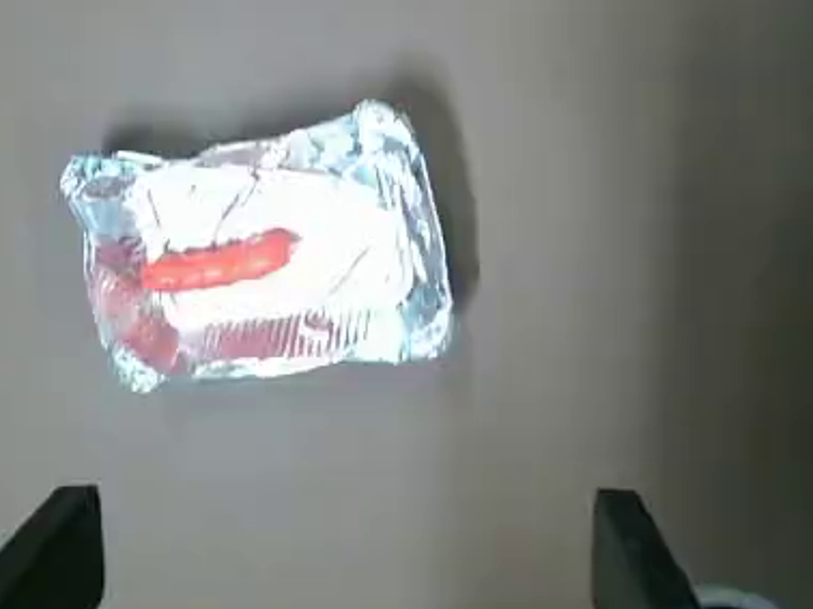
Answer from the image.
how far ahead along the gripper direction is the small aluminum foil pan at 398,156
Estimated 35.1 centimetres.
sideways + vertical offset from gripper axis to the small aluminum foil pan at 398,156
The gripper should go 0.3 centimetres right and 5.2 centimetres up.
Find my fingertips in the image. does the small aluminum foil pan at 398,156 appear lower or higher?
The small aluminum foil pan at 398,156 is higher in the image.
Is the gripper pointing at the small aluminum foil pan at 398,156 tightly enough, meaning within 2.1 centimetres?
no
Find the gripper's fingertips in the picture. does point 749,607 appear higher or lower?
Point 749,607 is lower in the picture.
